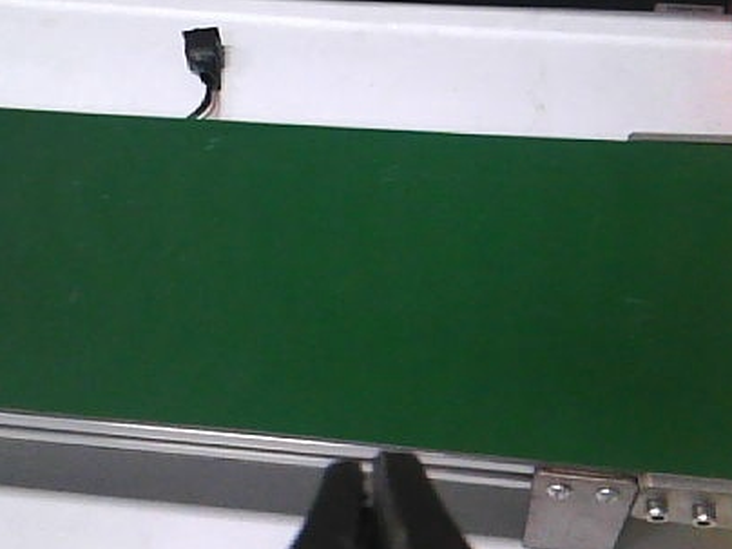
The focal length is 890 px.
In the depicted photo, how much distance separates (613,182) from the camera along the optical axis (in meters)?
0.360

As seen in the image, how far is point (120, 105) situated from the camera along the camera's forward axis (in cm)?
51.0

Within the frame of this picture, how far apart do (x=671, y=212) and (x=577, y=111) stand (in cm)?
14.8

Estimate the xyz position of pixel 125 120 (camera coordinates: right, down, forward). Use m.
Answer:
(-0.107, -0.069, 0.400)

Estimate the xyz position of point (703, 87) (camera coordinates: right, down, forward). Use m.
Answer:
(0.183, -0.101, 0.485)

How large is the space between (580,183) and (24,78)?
34.3 centimetres

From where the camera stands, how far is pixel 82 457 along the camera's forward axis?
0.336 meters

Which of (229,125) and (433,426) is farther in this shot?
(229,125)

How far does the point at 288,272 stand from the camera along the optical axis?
34.6 cm

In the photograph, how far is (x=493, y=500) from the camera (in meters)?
0.318

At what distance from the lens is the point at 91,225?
36.6 centimetres

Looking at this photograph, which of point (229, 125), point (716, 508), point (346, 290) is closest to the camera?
point (716, 508)

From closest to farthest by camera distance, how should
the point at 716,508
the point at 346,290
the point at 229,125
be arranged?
the point at 716,508 → the point at 346,290 → the point at 229,125

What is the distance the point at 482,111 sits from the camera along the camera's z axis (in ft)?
1.597

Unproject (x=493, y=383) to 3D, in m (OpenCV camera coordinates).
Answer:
(0.045, 0.038, 0.311)

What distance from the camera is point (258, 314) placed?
1.099ft

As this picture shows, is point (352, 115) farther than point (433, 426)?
Yes

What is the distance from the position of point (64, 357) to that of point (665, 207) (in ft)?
0.776

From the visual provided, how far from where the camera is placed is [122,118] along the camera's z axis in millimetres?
400

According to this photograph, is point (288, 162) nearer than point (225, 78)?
Yes

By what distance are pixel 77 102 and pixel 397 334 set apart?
28.4 cm

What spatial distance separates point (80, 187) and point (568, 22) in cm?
30.0
